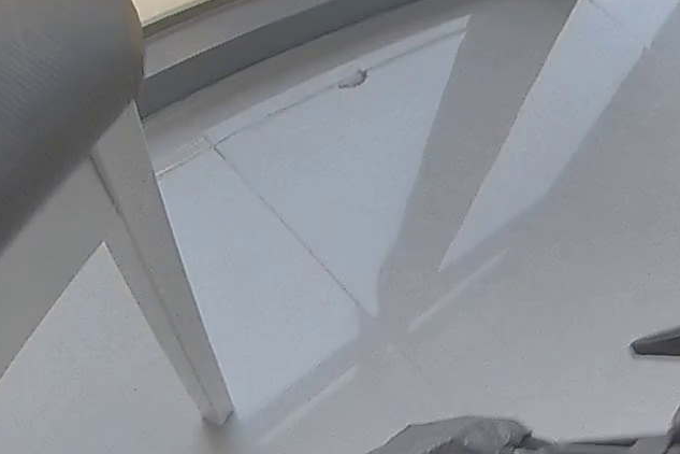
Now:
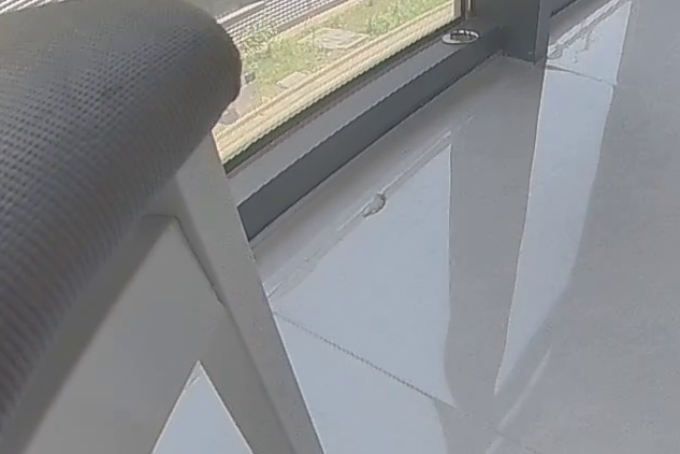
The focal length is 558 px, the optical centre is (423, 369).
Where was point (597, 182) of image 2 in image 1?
[576, 131]
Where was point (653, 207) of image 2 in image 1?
[617, 175]
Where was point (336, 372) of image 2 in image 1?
[263, 234]
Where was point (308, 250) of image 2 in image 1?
[278, 106]
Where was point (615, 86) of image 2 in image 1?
[640, 42]
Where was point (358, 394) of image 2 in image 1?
[275, 260]
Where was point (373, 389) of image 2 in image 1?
[290, 260]
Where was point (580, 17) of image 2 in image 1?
out of view
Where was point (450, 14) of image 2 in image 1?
out of view
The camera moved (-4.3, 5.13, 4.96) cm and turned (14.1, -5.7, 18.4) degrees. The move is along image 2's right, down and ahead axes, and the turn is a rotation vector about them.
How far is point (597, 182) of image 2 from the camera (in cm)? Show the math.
Same point in image 1: (576, 131)
Lens distortion: too large to triangulate
Depth by eye ~ 79.4 cm
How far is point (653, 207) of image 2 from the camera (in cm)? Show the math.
Same point in image 1: (617, 175)
Lens distortion: too large to triangulate
Depth by eye ~ 76.1 cm
